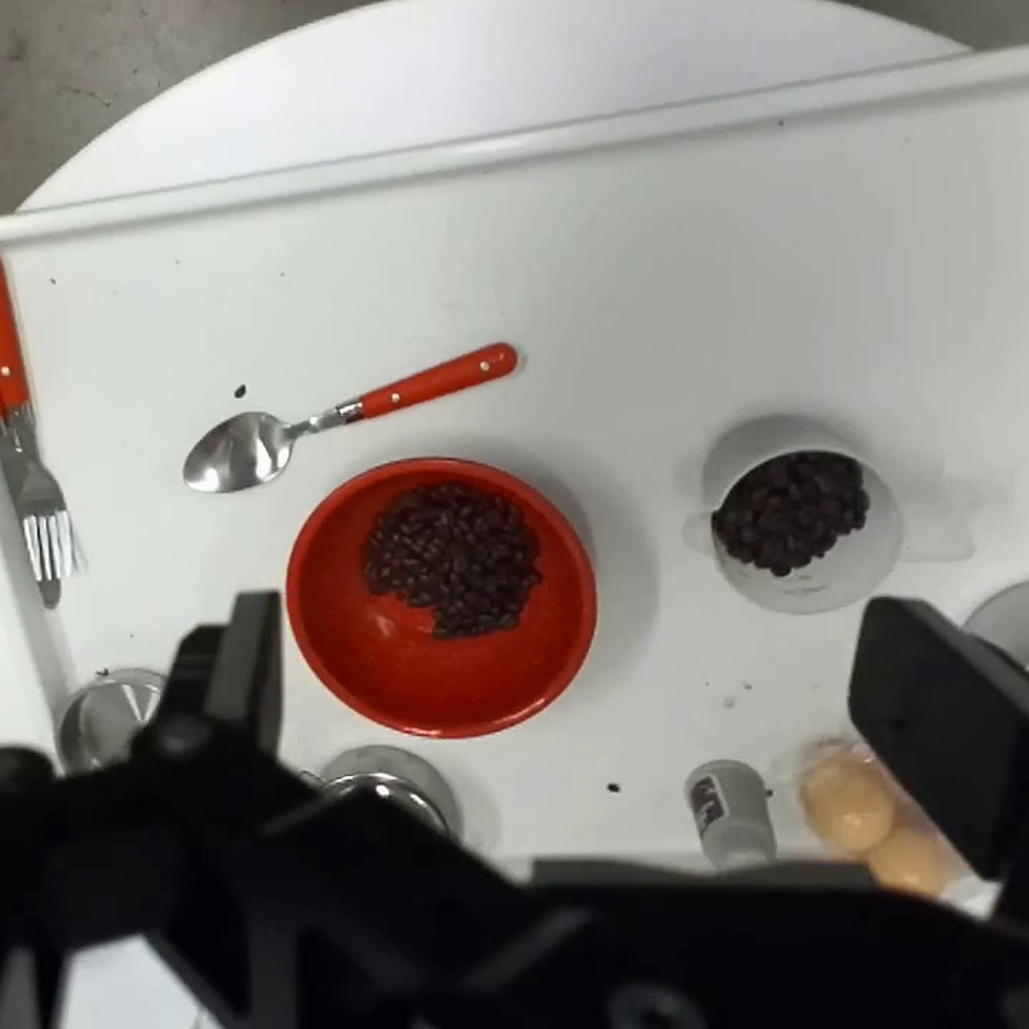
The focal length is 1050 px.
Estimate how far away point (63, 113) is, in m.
1.388
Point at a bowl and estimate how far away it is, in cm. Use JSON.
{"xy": [438, 692], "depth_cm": 63.1}
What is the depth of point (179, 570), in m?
0.656
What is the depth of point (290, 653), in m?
0.664
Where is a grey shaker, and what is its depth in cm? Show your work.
Location: (731, 812)
Edges: (693, 819), (768, 806)
Size in pixels = √((768 - 693)² + (819 - 806)²) = 76 px
True size ≈ 4.3 cm
Distance = focal length × true size / size in pixels = 1050 × 4.3 / 76 = 59.4 cm
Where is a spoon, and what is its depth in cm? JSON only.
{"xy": [245, 453], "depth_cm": 61.6}
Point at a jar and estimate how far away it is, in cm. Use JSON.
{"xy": [825, 578], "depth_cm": 57.1}
